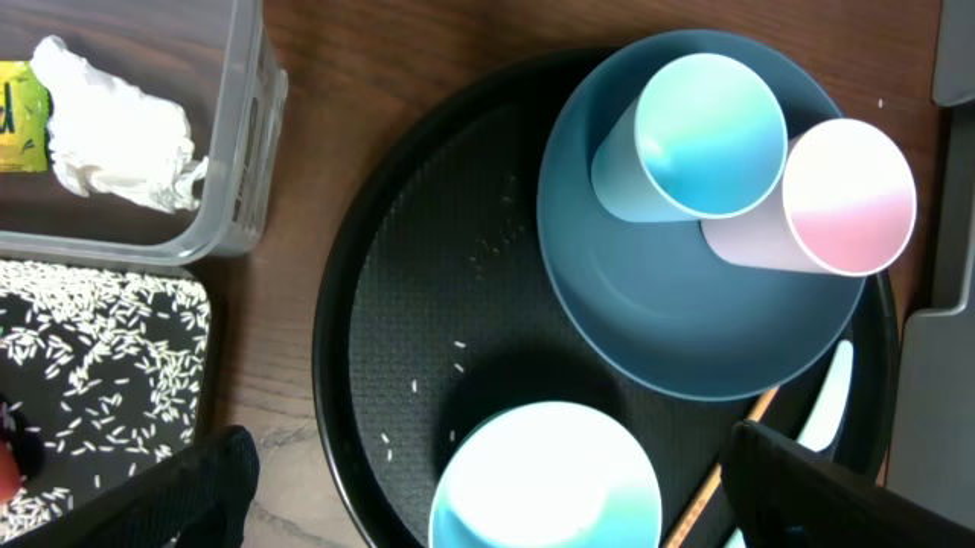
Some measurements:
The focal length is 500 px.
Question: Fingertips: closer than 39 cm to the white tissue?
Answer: Yes.

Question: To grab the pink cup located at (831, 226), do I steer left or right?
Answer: Right.

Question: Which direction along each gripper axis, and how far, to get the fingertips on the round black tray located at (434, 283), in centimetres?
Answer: 3.2 cm left / 5.7 cm down / 18.2 cm forward.

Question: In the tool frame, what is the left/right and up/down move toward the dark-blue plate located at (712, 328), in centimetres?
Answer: 13.6 cm right / 9.1 cm down.

